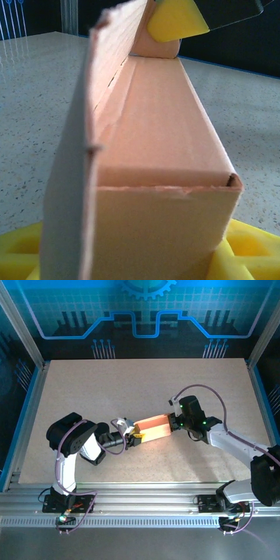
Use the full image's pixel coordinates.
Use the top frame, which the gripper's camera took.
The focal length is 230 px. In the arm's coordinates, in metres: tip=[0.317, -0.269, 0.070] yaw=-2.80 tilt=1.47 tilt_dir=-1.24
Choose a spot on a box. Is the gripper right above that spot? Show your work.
Box: at (162, 116)
Going straight down, the gripper lands at: (136, 223)
Offset right in the picture ≈ 0.004 m
Offset up in the picture ≈ 0.006 m
Picture right, in the arm's axes = (cos(yaw), sin(yaw)) = (cos(-2.80), sin(-2.80)) = (-0.942, -0.335)
Picture up, in the arm's axes = (-sin(yaw), cos(yaw)) = (0.335, -0.942)
Move = offset right × picture right + offset up × picture up = 0.004 × (-0.942, -0.335) + 0.006 × (0.335, -0.942) = (-0.002, -0.007) m
Target = tip + move = (0.317, -0.269) + (-0.002, -0.007) = (0.315, -0.276) m
Distance to move = √((-0.002)² + (-0.007)²) = 0.007 m
Lined up (within 0.02 m)? 0.007 < 0.02, so yes
